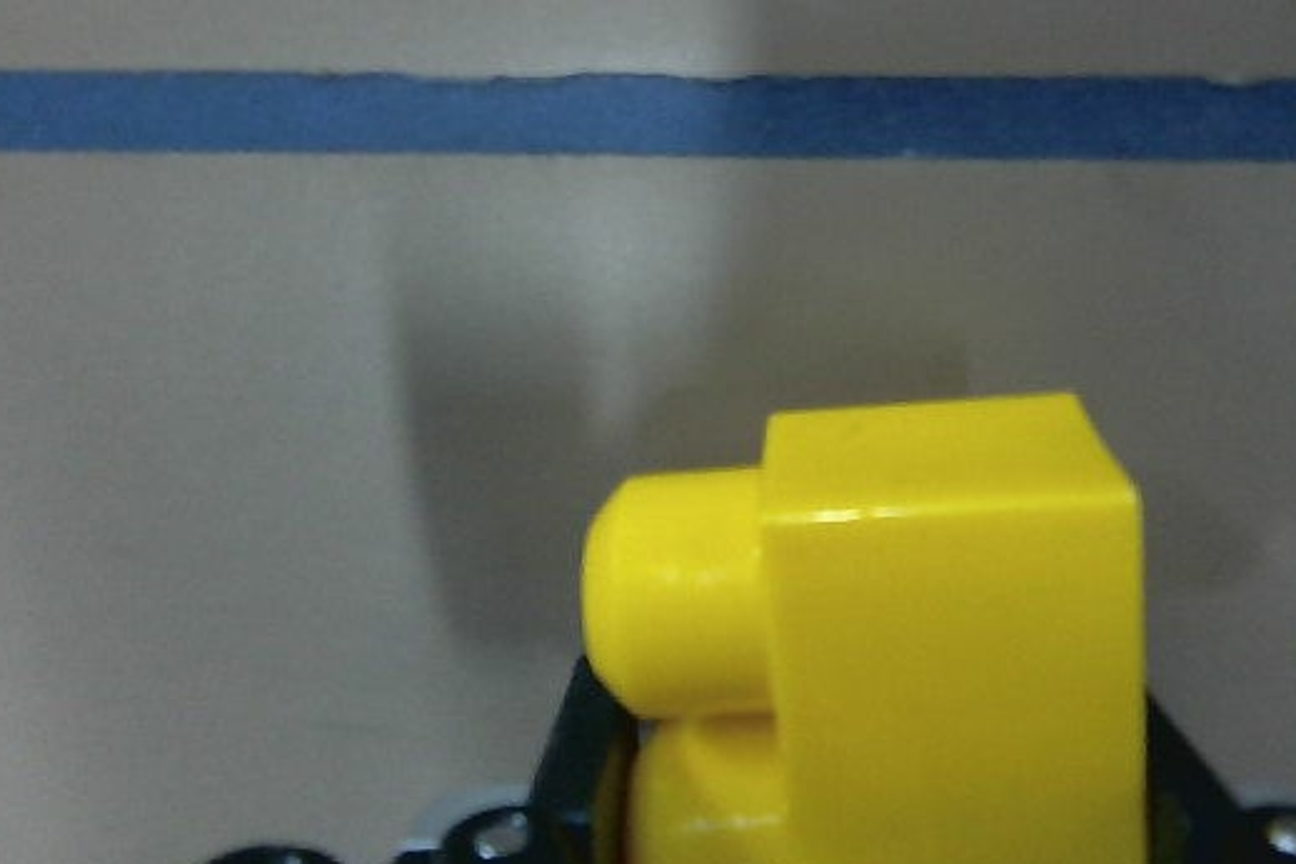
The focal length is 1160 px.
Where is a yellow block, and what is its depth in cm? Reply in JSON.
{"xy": [912, 593], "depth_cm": 11.9}
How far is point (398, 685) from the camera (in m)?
0.17
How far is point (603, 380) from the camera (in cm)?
16.3
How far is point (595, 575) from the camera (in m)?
0.13
